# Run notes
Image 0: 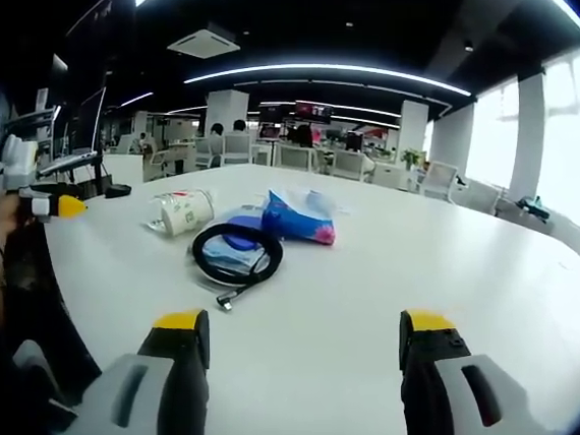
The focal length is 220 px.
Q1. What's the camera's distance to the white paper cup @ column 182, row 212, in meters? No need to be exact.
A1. 0.36

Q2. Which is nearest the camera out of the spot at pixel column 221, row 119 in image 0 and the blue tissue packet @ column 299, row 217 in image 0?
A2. blue tissue packet @ column 299, row 217 in image 0

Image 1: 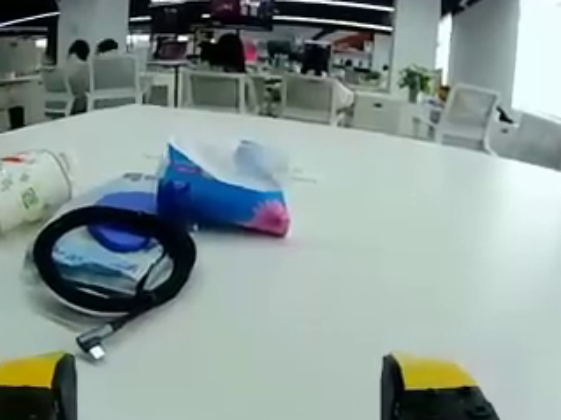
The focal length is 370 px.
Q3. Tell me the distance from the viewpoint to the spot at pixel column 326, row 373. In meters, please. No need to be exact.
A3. 0.21

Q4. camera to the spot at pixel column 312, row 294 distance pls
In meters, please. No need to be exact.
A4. 0.29

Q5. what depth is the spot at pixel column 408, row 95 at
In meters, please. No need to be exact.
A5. 2.50

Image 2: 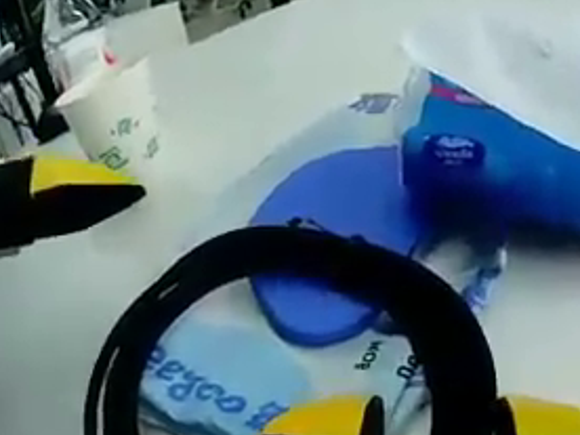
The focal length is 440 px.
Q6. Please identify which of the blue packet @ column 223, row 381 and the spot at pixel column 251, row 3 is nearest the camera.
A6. blue packet @ column 223, row 381

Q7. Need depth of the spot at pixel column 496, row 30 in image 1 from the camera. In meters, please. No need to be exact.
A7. 2.75

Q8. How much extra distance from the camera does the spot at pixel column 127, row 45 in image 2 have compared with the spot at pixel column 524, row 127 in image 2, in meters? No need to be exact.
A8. 1.77

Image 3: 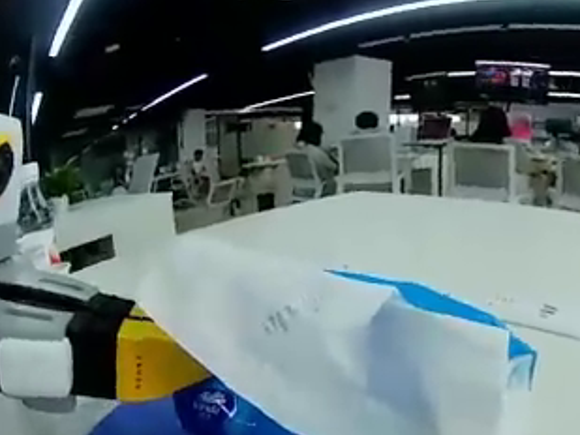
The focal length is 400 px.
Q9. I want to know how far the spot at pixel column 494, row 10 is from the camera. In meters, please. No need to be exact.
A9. 3.64

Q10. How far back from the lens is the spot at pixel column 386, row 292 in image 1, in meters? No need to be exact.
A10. 0.30

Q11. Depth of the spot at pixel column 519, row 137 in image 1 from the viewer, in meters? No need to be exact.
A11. 2.05

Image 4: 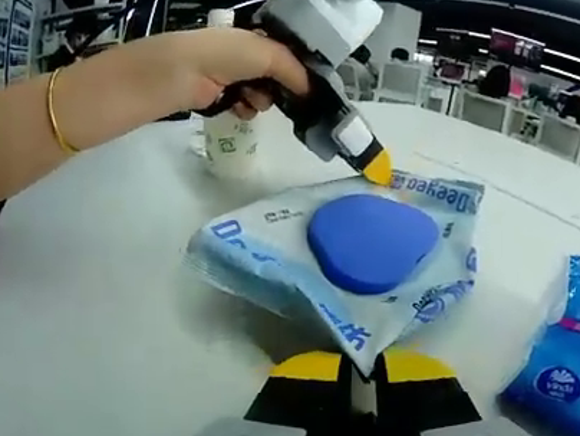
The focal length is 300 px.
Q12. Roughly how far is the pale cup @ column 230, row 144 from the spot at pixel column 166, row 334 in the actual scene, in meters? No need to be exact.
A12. 0.20

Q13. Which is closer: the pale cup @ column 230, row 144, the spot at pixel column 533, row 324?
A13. spot at pixel column 533, row 324

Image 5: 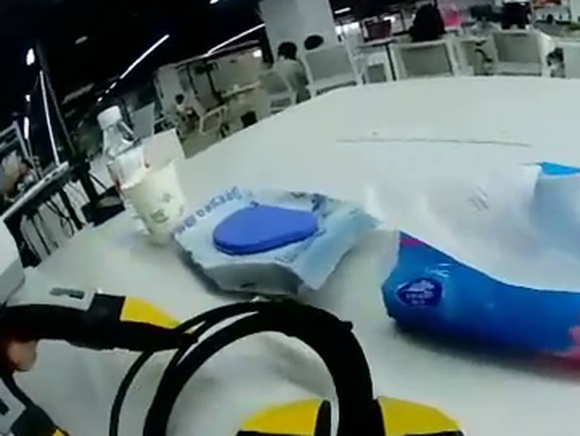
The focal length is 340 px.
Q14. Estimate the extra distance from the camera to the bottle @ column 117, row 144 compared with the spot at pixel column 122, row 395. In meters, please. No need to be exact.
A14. 0.22

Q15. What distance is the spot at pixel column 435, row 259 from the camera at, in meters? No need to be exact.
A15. 0.15

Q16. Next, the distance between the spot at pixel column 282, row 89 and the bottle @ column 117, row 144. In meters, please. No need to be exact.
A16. 3.12

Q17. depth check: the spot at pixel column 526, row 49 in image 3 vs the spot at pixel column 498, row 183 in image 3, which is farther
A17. spot at pixel column 526, row 49 in image 3

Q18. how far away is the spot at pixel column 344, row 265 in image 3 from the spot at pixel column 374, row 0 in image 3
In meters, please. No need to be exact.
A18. 4.21

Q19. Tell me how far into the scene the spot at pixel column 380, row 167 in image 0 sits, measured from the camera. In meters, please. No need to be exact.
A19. 2.43

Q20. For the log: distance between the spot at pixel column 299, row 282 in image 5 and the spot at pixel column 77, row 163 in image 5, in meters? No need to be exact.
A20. 0.87

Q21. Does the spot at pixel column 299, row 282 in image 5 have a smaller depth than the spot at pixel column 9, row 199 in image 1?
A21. Yes.

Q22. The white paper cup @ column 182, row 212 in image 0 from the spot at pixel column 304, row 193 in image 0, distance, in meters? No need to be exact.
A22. 0.23

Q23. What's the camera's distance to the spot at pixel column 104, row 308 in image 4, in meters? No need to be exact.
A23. 0.15

